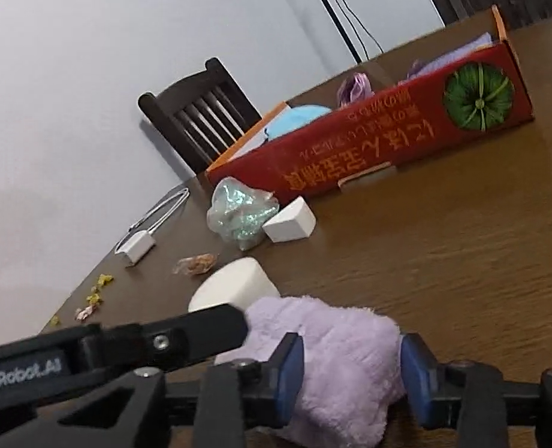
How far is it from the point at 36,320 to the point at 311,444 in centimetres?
75.3

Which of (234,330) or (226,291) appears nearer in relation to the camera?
(234,330)

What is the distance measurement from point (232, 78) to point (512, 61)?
114.0 centimetres

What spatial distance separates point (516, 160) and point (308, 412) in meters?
0.23

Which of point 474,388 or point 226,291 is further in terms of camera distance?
point 226,291

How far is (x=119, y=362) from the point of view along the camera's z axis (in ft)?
0.43

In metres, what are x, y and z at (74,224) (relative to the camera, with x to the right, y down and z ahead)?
(-0.419, -0.002, 0.854)

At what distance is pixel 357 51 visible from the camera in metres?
1.91

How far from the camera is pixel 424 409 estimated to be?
0.299 feet

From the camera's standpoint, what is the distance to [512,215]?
8.82 inches

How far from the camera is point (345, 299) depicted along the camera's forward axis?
0.26 meters

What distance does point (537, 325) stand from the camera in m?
0.15

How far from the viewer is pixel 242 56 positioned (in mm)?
1520

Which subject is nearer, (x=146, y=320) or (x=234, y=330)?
(x=234, y=330)

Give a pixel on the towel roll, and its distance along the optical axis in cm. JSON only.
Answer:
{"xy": [338, 376], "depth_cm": 13.4}

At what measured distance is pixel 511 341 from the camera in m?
0.16

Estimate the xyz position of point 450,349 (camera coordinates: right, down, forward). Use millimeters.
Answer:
(74, 55, 176)

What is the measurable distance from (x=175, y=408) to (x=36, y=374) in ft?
0.18
